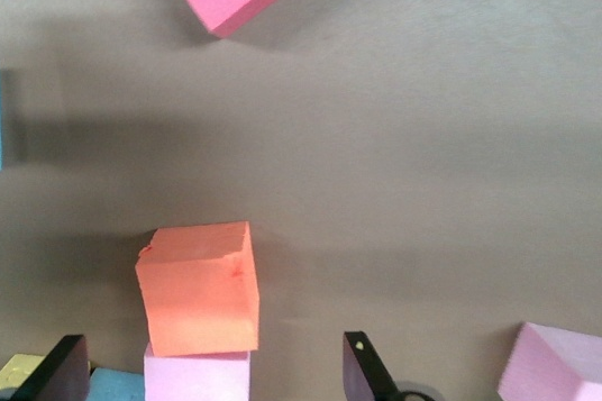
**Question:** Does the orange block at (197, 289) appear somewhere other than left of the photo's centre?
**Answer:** No.

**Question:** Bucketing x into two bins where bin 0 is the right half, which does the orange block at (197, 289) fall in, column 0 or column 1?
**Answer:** Column 1.

